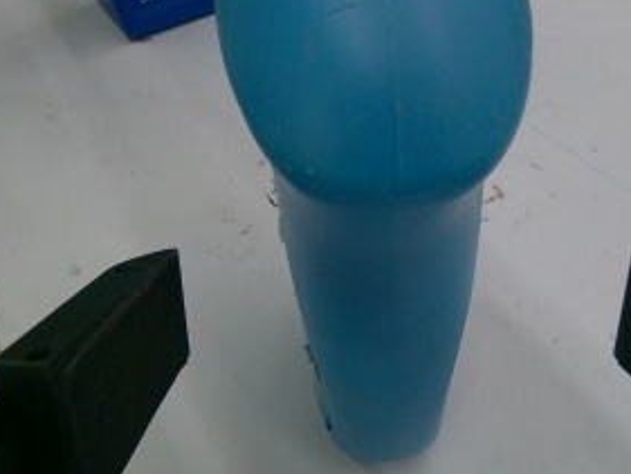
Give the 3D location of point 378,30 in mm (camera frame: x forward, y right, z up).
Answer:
(65, 8, 27)

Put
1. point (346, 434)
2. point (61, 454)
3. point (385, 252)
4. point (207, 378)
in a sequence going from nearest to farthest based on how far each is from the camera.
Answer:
point (61, 454) → point (385, 252) → point (346, 434) → point (207, 378)

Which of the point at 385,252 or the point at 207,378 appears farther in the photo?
the point at 207,378

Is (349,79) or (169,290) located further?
(169,290)

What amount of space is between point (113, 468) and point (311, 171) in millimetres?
51

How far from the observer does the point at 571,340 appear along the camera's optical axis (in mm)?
200

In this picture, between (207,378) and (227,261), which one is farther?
(227,261)

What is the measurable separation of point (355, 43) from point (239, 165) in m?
0.236

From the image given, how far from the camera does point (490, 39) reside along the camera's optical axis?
6.6 centimetres

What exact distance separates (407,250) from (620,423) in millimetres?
152

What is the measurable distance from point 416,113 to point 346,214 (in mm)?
18

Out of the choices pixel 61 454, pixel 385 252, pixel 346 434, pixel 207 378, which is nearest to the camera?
pixel 61 454

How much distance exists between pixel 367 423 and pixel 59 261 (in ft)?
0.631

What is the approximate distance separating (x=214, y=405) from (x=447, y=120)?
170mm

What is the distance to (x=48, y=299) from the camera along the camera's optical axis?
9.68 inches

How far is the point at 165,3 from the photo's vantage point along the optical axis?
39.8 centimetres

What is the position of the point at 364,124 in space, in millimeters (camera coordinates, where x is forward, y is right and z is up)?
(67, 7, 15)

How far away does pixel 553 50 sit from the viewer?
0.339 metres

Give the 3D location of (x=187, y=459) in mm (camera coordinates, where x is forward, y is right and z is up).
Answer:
(189, -48, -85)

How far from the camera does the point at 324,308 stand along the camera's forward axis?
10.6 cm

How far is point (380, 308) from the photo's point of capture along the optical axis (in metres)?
0.098

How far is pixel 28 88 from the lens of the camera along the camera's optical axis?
37.5 cm

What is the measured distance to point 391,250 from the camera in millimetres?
83
